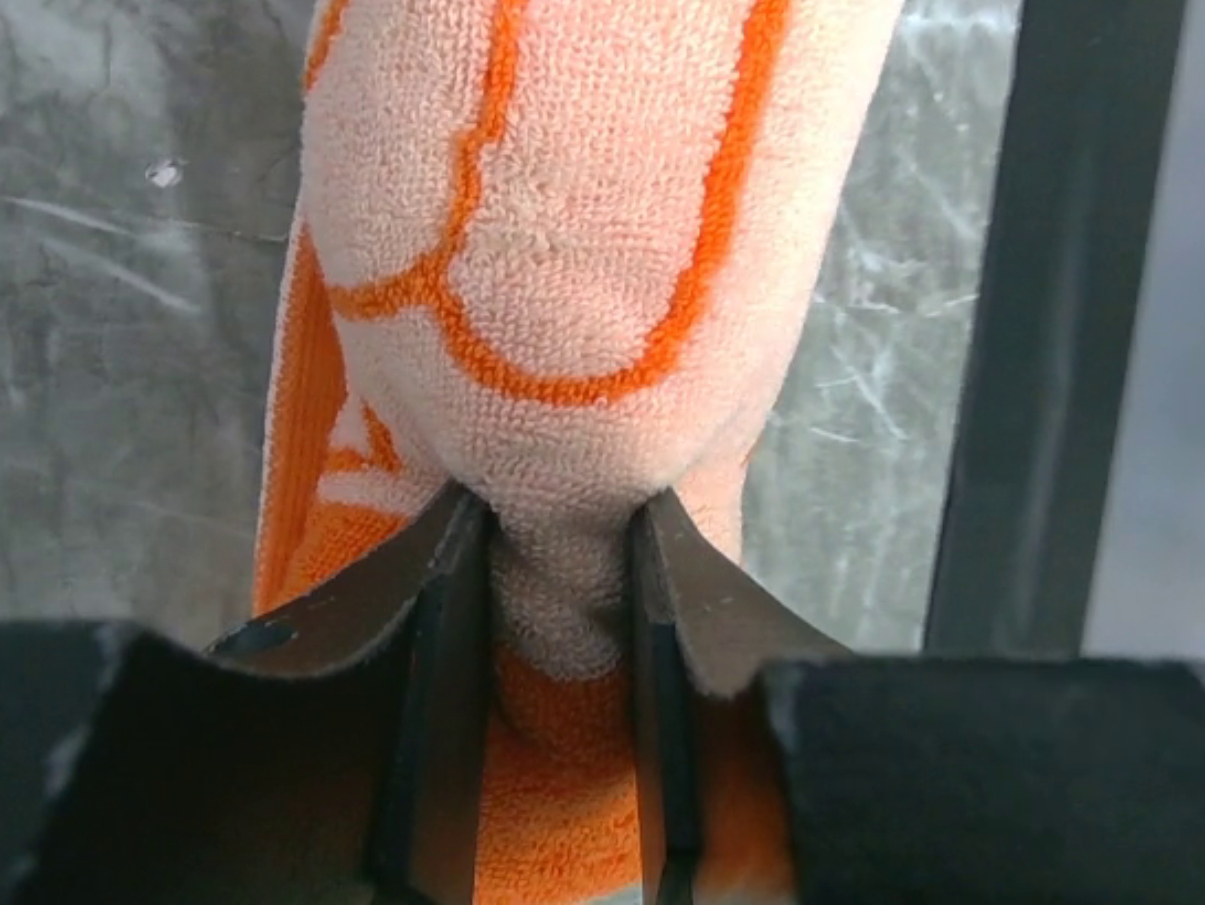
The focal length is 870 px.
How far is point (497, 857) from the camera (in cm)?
12.7
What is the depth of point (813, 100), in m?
0.110
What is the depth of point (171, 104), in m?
0.142
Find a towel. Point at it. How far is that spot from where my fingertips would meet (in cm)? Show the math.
Where the fingertips would meet: at (569, 483), depth ≈ 14.9 cm
Towel: at (594, 60), depth ≈ 10.1 cm
Ahead = object depth − fingertip depth = 10.1 − 14.9 = -4.8 cm
Right of the fingertips ≈ 0.5 cm
Down from the fingertips ≈ -5.5 cm
Total distance = √(ahead² + right² + down²) = √((-4.8)² + 0.5² + (-5.5)²) = 7.3 cm
